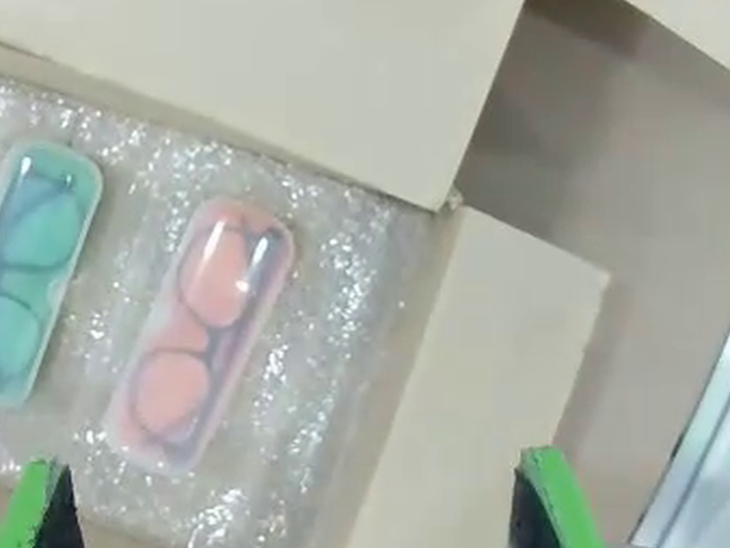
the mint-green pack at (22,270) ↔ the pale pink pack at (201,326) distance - 0.116 m
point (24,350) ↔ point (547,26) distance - 0.378 m
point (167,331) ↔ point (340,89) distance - 0.176 m
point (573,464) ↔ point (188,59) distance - 0.333 m
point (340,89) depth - 0.388 m
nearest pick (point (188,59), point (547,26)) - Point (188,59)
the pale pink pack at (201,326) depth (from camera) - 0.452 m
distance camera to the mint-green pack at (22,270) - 0.442 m
